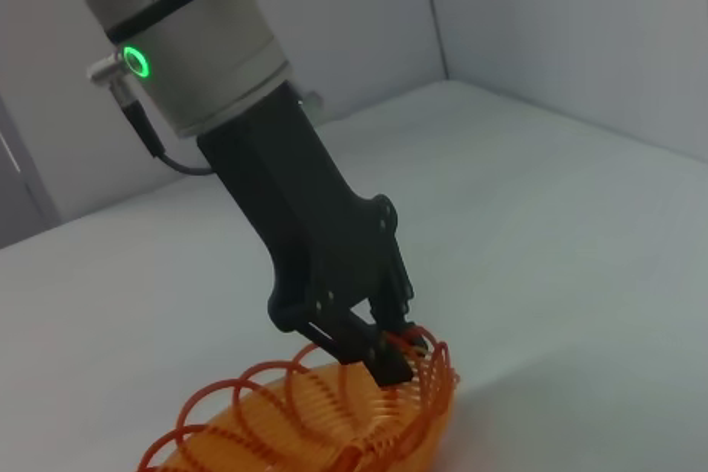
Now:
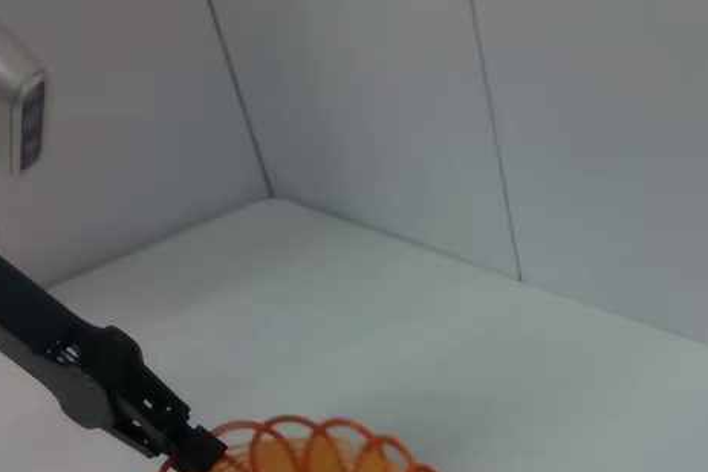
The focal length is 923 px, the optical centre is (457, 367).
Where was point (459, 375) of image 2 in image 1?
[651, 258]
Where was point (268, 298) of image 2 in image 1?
[447, 177]
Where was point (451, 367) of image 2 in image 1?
[643, 251]
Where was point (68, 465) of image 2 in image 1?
[258, 322]
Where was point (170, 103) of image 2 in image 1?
out of view
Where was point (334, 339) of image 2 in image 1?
[516, 219]
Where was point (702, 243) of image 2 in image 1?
out of view
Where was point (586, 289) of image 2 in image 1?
out of view
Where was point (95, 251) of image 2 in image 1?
hidden
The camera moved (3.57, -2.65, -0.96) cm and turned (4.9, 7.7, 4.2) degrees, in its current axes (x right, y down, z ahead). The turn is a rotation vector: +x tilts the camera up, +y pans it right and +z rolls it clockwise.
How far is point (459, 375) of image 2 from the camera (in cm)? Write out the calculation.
In image 1: (651, 258)
Lens distortion: small
Without the rotation = (651, 258) rotated by (-4.9, -7.7, -4.2) degrees = (518, 330)
Parallax in x = 518 − 459 = 59 px
Pixels from centre = 518 − 457 = 61 px
Depth = (focal length × move right − pixels from centre × move ahead) ÷ parallax = (923 × 3.57 − 61 × (-0.96)) ÷ 59 = (3295.11 − (-58.56)) ÷ 59 = 3353.67 ÷ 59 = 56.8 cm
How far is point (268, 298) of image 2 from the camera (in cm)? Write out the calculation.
In image 1: (447, 177)
Lens distortion: small
Without the rotation = (447, 177) rotated by (-4.9, -7.7, -4.2) degrees = (312, 262)
Parallax in x = 312 − 268 = 44 px
Pixels from centre = 312 − 457 = -145 px
Depth = (focal length × move right − pixels from centre × move ahead) ÷ parallax = (923 × 3.57 − (-145) × (-0.96)) ÷ 44 = (3295.11 − 139.2) ÷ 44 = 3155.91 ÷ 44 = 71.7 cm
